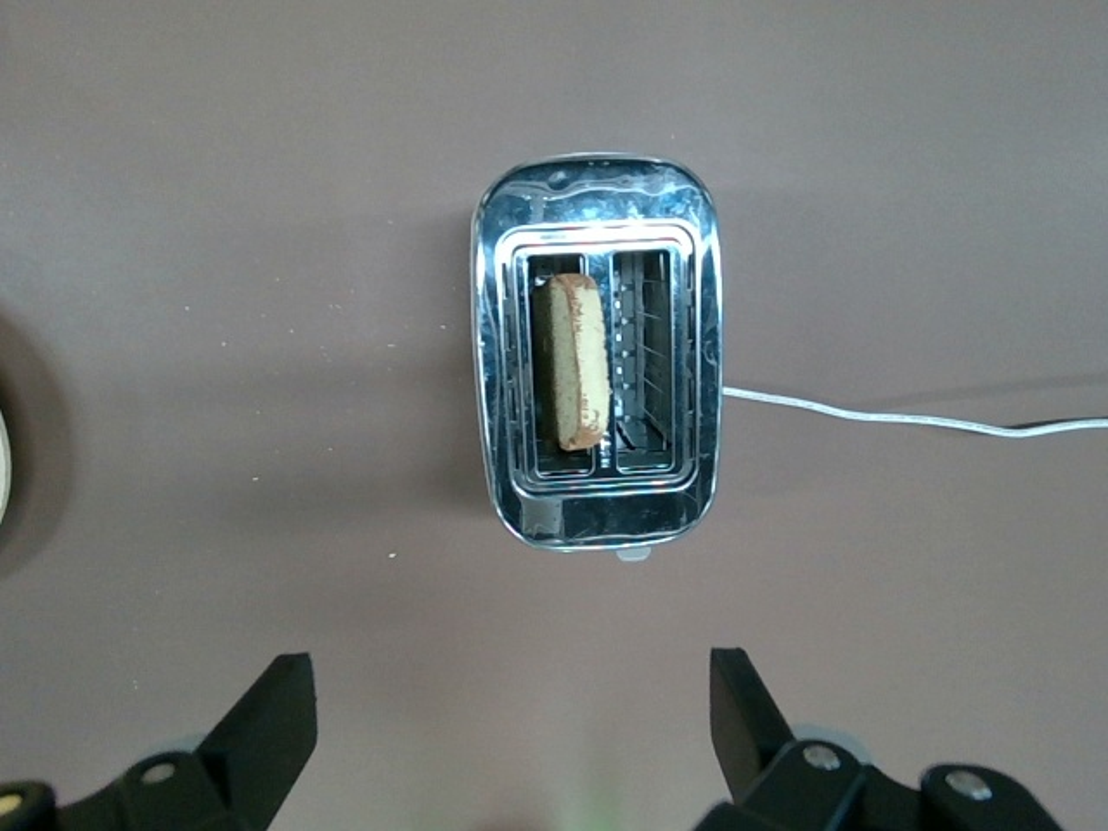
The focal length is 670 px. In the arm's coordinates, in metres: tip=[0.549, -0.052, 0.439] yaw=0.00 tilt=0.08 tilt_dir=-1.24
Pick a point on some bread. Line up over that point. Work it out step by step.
Bread: pixel (566, 303)
Spot straight below the gripper: (525, 432)
Offset right in the picture ≈ 0.025 m
Offset up in the picture ≈ 0.081 m
Picture right, in the arm's axes = (cos(yaw), sin(yaw)) = (cos(0.00), sin(0.00)) = (1.000, 0.000)
Picture up, in the arm's axes = (-sin(yaw), cos(yaw)) = (0.000, 1.000)
Move = offset right * picture right + offset up * picture up = 0.025 * (1.000, 0.000) + 0.081 * (0.000, 1.000) = (0.025, 0.081) m
Target = tip + move = (0.549, -0.052) + (0.025, 0.081) = (0.574, 0.029) m
Length of the move = sqrt(0.025^2 + 0.081^2) = 0.085 m
Lined up before moving (within 0.02 m)? 0.085 >= 0.02, so no
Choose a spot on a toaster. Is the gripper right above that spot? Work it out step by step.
Toaster: pixel (625, 220)
Spot straight below the gripper: (525, 432)
Offset right in the picture ≈ 0.062 m
Offset up in the picture ≈ 0.128 m
Picture right, in the arm's axes = (cos(yaw), sin(yaw)) = (cos(0.00), sin(0.00)) = (1.000, 0.000)
Picture up, in the arm's axes = (-sin(yaw), cos(yaw)) = (0.000, 1.000)
Move = offset right * picture right + offset up * picture up = 0.062 * (1.000, 0.000) + 0.128 * (0.000, 1.000) = (0.062, 0.128) m
Target = tip + move = (0.549, -0.052) + (0.062, 0.128) = (0.611, 0.076) m
Length of the move = sqrt(0.062^2 + 0.128^2) = 0.142 m
Lined up (within 0.02 m)? 0.142 >= 0.02, so no
